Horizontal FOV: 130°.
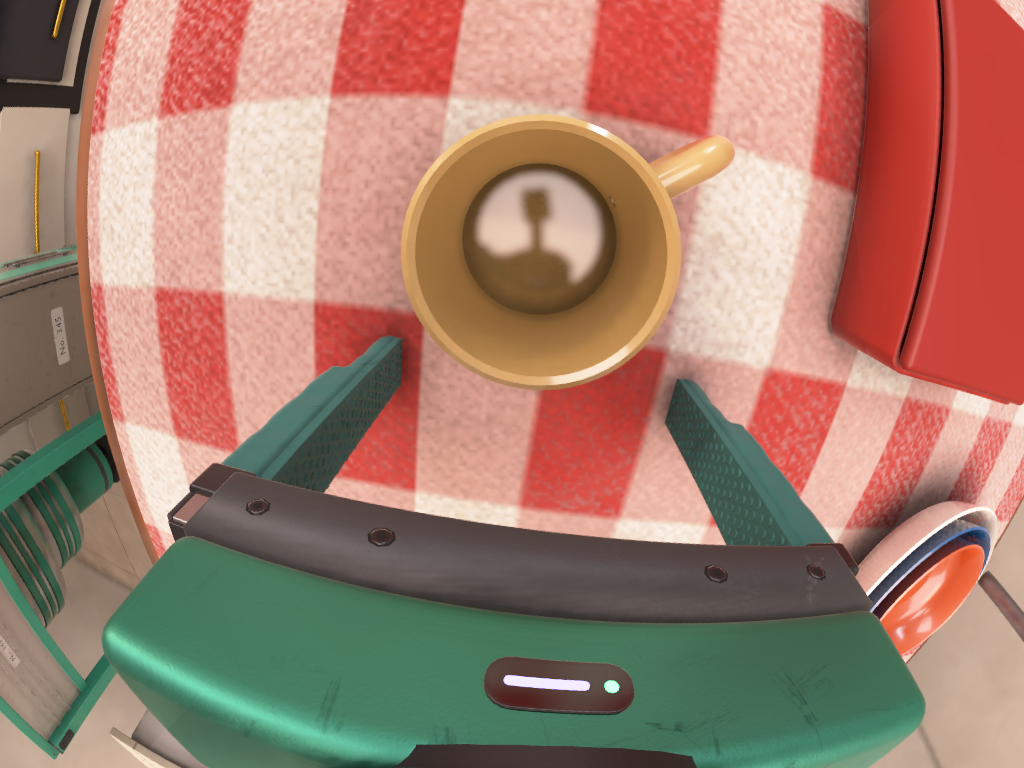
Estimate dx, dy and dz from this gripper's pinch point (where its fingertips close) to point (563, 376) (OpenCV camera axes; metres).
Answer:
(0.002, -0.001, -0.081)

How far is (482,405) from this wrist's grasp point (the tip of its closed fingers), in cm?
2.9

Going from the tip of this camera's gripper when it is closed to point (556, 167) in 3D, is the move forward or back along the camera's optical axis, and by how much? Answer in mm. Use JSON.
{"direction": "back", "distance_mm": 40}

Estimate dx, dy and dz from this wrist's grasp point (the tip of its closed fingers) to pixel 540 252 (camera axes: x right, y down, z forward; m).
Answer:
(0.000, -0.053, -0.027)

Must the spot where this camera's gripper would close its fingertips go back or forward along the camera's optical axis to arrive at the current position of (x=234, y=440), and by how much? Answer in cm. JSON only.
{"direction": "forward", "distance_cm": 2.5}

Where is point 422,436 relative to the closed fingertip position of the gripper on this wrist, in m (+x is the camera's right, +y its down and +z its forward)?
(-0.057, 0.028, 0.015)

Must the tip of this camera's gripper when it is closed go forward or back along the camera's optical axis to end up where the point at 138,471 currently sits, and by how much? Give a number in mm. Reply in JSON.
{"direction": "forward", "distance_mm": 44}

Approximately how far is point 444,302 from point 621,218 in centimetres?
7.6

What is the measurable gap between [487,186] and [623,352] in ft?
0.314

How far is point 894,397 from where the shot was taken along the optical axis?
20.1cm

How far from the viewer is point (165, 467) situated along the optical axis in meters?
0.247

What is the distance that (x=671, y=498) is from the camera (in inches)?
9.08

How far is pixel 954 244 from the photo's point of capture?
110 millimetres

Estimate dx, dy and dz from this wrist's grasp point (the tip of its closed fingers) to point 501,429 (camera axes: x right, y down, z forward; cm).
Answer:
(-1.7, 2.3, 1.1)

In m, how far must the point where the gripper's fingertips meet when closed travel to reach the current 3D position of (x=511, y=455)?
0.042

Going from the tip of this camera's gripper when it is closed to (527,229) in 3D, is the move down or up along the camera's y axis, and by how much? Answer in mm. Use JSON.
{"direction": "up", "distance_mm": 62}

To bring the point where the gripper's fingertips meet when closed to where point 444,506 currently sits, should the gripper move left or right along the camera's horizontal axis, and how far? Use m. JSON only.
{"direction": "left", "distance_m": 0.049}

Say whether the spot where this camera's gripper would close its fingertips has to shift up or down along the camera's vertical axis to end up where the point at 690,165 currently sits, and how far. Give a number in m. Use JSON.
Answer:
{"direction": "up", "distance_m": 0.060}

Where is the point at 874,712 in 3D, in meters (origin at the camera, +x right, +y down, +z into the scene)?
(0.053, 0.048, 0.038)

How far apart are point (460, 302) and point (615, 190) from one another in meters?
0.066
